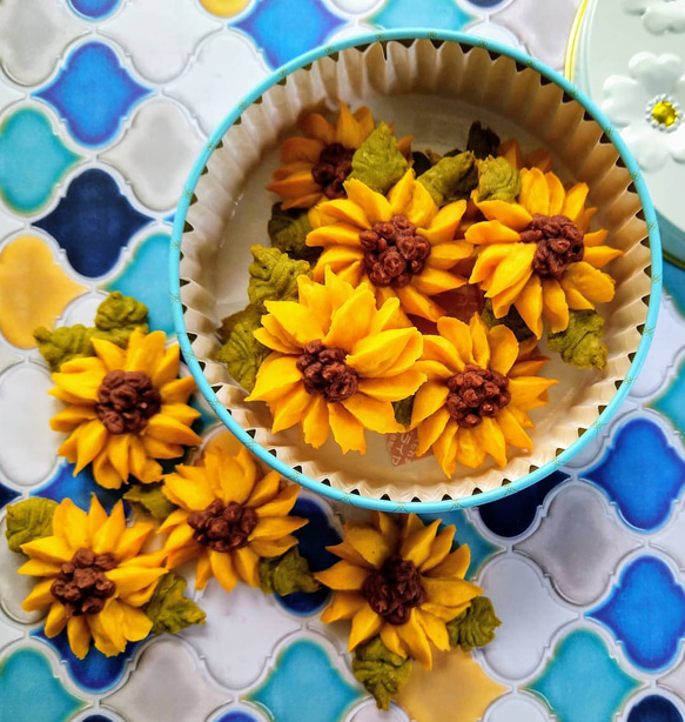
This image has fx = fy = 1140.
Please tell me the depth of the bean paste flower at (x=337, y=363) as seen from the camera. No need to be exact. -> Approx. 38 cm
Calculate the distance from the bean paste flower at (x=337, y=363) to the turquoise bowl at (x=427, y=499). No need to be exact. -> Approx. 7 cm
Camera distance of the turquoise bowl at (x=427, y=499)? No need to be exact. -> Approx. 42 cm
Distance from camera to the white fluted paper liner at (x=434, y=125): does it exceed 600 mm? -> No
